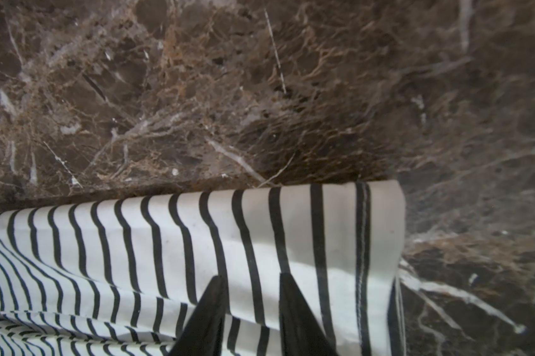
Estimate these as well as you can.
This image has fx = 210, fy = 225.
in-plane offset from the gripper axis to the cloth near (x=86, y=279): 11 cm to the left, 4 cm down.
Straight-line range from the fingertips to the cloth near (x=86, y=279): 12 cm.
